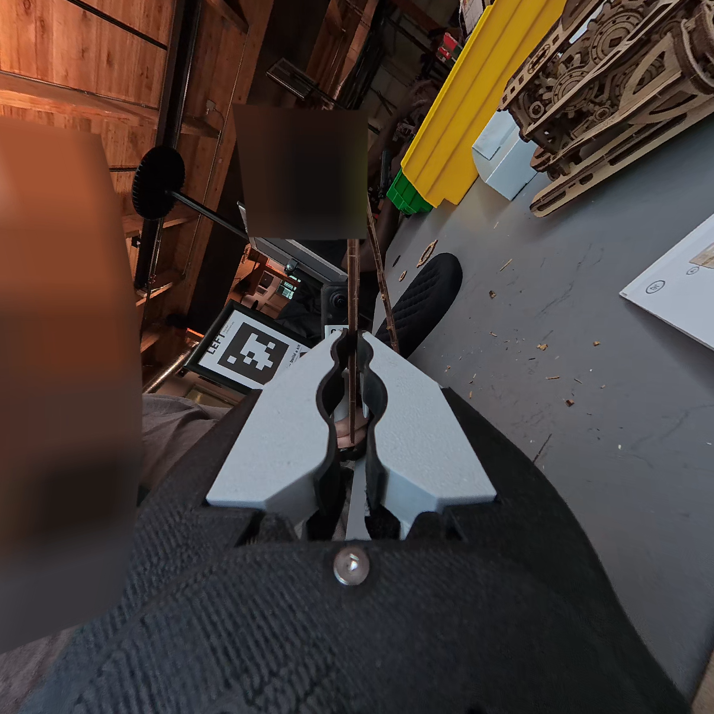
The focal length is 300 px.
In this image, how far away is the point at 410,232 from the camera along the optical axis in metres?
0.782

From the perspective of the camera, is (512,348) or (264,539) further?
(512,348)

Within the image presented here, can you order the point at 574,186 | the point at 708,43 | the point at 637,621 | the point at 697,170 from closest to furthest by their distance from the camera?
the point at 637,621, the point at 708,43, the point at 697,170, the point at 574,186

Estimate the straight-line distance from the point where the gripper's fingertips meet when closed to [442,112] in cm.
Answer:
41.3

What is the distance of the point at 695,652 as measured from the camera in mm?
75

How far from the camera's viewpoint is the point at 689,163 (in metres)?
0.141

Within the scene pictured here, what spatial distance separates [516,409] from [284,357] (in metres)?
0.803

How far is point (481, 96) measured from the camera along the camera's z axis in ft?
1.270

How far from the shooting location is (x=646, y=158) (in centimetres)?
16.7

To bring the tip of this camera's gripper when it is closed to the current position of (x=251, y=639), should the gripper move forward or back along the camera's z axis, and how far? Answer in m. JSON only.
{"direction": "back", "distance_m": 0.111}

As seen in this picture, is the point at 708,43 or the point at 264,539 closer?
the point at 264,539

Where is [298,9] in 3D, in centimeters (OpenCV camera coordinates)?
(-71.6, -427.8, 368.3)

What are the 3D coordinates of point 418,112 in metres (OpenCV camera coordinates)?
(0.190, -0.761, 0.931)

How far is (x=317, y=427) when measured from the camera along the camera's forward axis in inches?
3.21

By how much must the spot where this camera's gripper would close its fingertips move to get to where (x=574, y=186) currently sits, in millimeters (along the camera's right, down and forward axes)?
(138, -94, 35)

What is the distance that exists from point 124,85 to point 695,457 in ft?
15.019

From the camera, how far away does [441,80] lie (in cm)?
476.7

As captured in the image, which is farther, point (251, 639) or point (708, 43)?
point (708, 43)

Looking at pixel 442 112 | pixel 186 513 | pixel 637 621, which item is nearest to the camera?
pixel 186 513

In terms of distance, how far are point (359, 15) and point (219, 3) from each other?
259.1 cm

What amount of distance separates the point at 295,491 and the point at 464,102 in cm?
51.1

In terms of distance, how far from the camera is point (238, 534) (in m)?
0.058

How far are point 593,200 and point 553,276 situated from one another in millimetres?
54

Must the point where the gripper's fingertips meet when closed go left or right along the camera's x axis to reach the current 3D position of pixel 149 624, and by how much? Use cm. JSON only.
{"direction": "left", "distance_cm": 2.9}

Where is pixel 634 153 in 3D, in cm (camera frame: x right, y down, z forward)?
(14.7, -10.8, 15.8)

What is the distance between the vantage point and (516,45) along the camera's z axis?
14.10 inches

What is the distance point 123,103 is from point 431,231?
412.4 centimetres
